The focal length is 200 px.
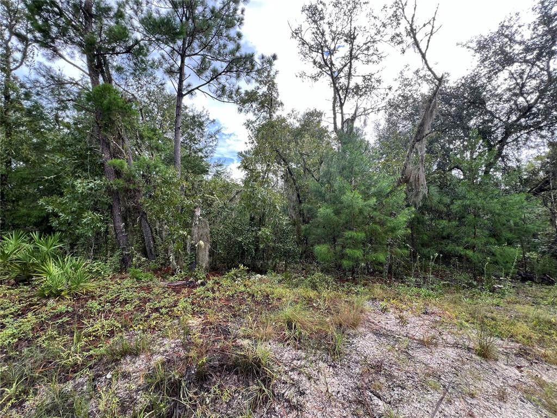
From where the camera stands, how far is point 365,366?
1686mm

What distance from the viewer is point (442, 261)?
6117 millimetres

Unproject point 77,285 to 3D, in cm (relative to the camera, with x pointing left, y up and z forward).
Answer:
(291, -111, 283)

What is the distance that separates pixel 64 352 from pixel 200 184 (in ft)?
12.5

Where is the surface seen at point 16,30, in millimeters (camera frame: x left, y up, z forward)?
(5851, 3972, 4363)

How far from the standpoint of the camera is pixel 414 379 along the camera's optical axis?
5.10 feet

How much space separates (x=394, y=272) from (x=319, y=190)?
2820 mm

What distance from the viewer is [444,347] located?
1940 mm

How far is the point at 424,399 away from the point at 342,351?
636 mm

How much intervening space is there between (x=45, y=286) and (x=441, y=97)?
36.9ft

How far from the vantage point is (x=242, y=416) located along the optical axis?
129 centimetres

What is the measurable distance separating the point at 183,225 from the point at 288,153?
359cm

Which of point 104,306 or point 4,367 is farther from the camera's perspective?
point 104,306

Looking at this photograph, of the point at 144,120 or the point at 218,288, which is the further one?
the point at 144,120

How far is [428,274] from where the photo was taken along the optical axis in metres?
5.17

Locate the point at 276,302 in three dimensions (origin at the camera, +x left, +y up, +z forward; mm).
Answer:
(27, -1337, 2805)

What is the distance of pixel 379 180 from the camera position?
4336mm

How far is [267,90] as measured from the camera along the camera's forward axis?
5910 millimetres

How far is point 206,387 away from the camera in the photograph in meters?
1.46

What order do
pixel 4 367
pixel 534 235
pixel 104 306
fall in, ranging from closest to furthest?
pixel 4 367, pixel 104 306, pixel 534 235

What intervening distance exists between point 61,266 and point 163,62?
552 cm

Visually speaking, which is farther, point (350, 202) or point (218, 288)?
point (350, 202)

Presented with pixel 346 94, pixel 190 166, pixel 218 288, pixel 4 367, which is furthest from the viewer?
pixel 190 166
